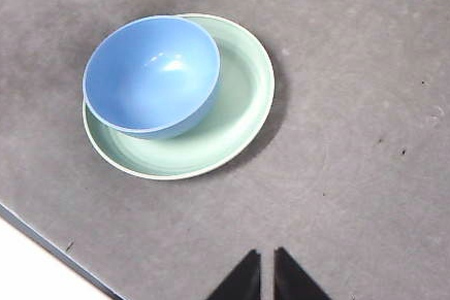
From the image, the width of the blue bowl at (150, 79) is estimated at 0.130 m.
